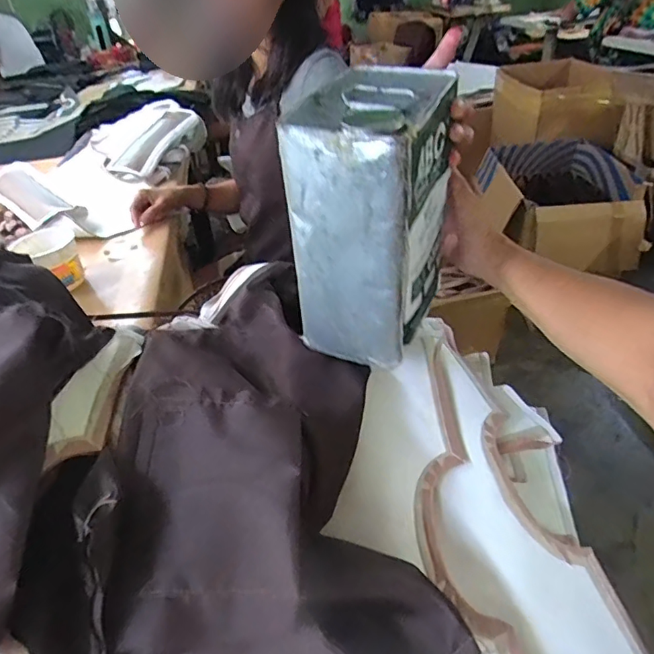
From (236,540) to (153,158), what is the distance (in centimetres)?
101.4

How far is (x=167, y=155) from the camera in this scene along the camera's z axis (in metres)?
1.169

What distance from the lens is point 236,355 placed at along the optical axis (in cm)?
51.9

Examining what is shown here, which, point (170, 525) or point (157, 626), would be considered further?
point (170, 525)

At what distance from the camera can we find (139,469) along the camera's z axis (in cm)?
37.5

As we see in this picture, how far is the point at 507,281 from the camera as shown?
0.463 m

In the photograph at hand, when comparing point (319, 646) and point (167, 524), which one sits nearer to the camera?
point (319, 646)

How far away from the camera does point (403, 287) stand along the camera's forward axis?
415 mm

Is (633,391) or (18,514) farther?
(633,391)

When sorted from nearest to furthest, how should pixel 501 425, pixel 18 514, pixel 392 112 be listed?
pixel 18 514 → pixel 392 112 → pixel 501 425

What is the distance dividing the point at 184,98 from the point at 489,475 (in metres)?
1.712

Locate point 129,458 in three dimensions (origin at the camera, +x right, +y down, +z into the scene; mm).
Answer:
(-152, 101, 381)

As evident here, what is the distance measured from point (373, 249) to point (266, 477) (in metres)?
0.190

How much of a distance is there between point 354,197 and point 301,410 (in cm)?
18.2

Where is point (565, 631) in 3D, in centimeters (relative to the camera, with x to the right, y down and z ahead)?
(18.7, 23.9, 38.8)

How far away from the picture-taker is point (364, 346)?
46.7 cm

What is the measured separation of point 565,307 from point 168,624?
1.213 ft

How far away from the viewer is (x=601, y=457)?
4.600 feet

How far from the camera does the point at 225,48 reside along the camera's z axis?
106.5 centimetres

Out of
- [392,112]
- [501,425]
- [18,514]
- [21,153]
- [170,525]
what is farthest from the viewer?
[21,153]

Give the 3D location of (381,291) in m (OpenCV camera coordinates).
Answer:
(0.045, -0.030, 0.416)

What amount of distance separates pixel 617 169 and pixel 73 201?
203.7 cm

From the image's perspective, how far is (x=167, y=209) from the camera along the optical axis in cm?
98.7
